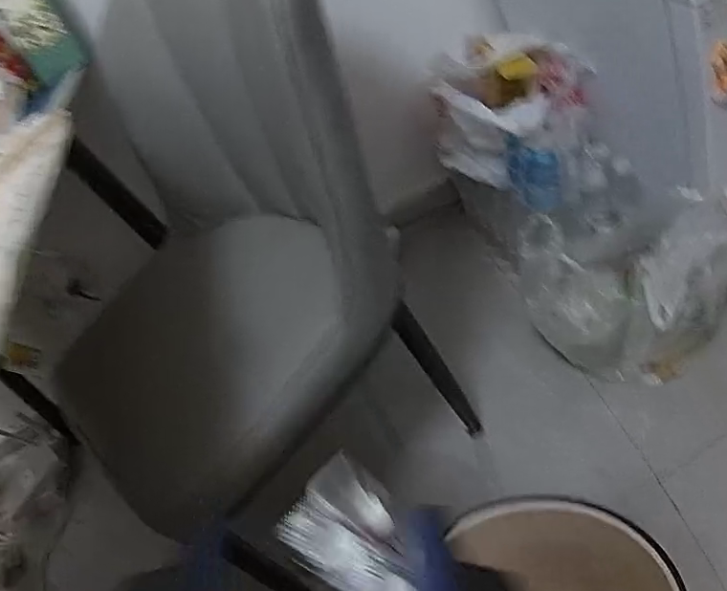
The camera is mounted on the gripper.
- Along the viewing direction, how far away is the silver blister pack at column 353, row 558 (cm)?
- 13.4 centimetres
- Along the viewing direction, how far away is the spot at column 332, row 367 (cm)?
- 59.7 centimetres
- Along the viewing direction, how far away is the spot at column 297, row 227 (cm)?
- 77.0 centimetres
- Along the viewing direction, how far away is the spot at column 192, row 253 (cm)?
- 83.4 centimetres
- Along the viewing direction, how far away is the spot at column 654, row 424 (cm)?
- 83.2 centimetres
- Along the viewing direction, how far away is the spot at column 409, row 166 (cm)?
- 126.3 centimetres
